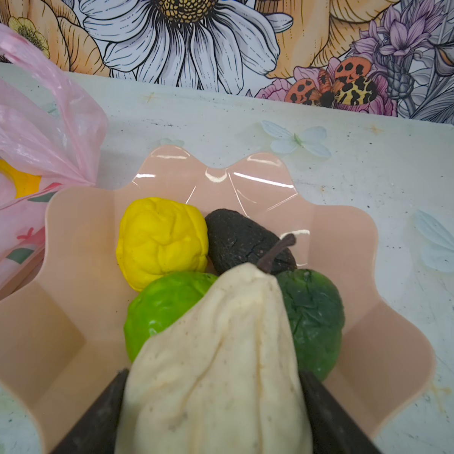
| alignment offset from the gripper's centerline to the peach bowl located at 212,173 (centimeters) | right by 0.1, then up by 3.1 |
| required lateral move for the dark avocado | right |
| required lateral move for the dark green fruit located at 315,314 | right |
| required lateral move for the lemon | left |
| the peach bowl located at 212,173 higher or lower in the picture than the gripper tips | higher |
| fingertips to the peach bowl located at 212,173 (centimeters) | 18.4 |
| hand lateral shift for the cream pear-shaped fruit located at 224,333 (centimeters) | right by 0.4 |
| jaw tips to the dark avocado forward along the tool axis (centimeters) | 10.8 |
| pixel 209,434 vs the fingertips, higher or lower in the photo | lower |
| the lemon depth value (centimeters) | 16.9 |
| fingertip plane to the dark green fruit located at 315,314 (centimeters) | 4.5 |
